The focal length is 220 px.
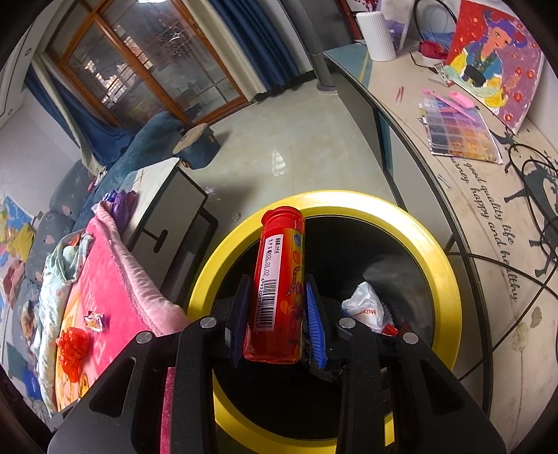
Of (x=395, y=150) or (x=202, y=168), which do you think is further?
(x=202, y=168)

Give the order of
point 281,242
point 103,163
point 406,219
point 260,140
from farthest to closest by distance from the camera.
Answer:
1. point 103,163
2. point 260,140
3. point 406,219
4. point 281,242

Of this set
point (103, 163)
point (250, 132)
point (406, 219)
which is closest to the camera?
point (406, 219)

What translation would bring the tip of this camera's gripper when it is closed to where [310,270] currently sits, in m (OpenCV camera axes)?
(0.047, 0.024, 0.181)

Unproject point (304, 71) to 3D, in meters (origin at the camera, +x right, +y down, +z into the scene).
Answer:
(0.242, -1.415, 1.525)

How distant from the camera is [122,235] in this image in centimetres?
67.2

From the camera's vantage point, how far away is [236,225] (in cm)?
104.2

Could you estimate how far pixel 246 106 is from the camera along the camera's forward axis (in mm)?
1873

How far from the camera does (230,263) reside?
0.831 feet

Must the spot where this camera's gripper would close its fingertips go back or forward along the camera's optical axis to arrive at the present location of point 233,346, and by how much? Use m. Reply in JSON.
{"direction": "back", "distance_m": 0.059}

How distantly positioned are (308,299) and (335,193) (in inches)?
5.51

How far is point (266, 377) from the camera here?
0.245m

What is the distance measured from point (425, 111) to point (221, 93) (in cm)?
222.1

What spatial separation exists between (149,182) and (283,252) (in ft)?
3.010

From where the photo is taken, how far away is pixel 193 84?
1789 mm

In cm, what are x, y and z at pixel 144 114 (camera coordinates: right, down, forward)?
(-161.3, -139.2, 195.9)

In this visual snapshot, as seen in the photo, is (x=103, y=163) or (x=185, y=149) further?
(x=103, y=163)

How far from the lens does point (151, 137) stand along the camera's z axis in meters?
1.600

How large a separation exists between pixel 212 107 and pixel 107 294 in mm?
2391

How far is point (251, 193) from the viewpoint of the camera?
3.654 feet

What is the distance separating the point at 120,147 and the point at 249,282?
2562 mm

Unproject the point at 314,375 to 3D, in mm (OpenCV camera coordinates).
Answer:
(66, 260, 312)

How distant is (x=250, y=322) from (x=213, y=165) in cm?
154.0

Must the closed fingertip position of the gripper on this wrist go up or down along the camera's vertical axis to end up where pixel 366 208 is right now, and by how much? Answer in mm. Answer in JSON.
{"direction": "up", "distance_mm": 56}

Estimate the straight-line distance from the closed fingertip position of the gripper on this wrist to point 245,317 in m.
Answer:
0.040

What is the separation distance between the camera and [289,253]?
11.8 cm

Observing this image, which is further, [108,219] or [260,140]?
[260,140]
